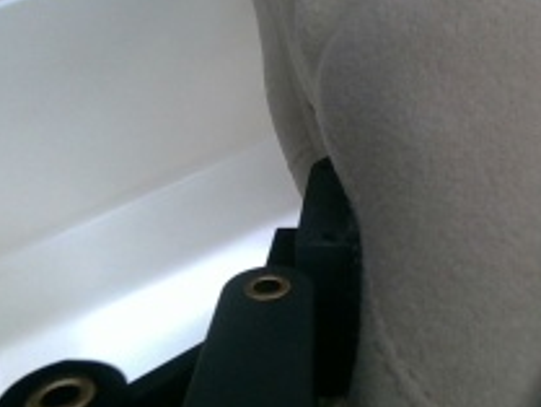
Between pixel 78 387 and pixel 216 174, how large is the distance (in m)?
0.26

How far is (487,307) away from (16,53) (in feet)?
0.69

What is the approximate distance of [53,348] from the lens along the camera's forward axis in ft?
1.00

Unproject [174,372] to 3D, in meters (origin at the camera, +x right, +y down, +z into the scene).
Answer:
(-0.011, 0.020, 0.074)

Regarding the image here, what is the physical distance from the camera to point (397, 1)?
7.7cm

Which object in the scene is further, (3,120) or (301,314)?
(3,120)

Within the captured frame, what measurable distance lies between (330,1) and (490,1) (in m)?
0.03

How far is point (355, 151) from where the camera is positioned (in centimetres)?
8.0

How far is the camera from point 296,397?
0.06 meters

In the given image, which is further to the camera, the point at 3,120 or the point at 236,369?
the point at 3,120

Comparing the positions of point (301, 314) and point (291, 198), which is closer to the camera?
point (301, 314)

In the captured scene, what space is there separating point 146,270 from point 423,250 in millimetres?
254

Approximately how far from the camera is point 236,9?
24.3 cm

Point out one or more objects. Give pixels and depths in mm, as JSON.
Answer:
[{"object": "beige glove", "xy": [469, 112], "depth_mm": 73}]

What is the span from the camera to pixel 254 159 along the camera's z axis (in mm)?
325

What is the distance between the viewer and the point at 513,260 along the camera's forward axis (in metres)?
0.07

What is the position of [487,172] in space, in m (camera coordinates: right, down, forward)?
(0.029, -0.004, 0.072)

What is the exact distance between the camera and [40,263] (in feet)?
1.06
